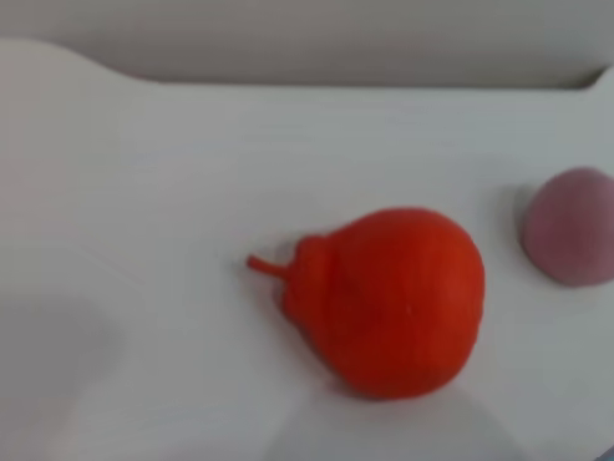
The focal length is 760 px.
What's the z-distance of the red pear-shaped toy fruit @ (386, 299) from the camera, in millimeters? Roughly is fine. Number only.
303
How broad is the red pear-shaped toy fruit @ (386, 299), in millimeters? Roughly is fine. Number only.
82
